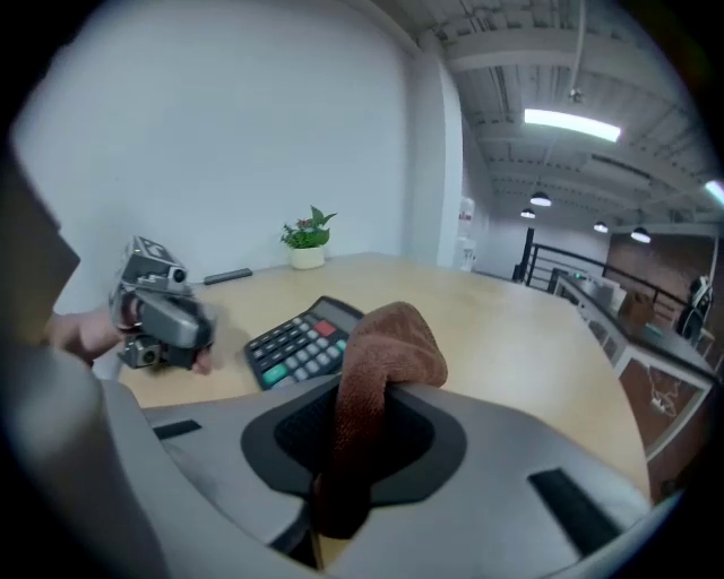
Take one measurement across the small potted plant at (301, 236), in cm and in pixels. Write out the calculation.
Actual span: about 16.3 cm
Opposite edges: (284, 232), (326, 242)
Apparent span = sqrt((326 - 284)^2 + (242 - 232)^2) = 43 px
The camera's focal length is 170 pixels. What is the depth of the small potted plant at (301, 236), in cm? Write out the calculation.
Distance = focal length * actual span / apparent span = 170 * 16.3 / 43 = 64.4 cm
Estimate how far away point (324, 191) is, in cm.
72.9
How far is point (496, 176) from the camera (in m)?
3.985
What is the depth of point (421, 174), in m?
1.147
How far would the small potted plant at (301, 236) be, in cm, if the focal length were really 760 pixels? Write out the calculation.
Distance = focal length * actual span / apparent span = 760 * 16.3 / 43 = 288.1 cm
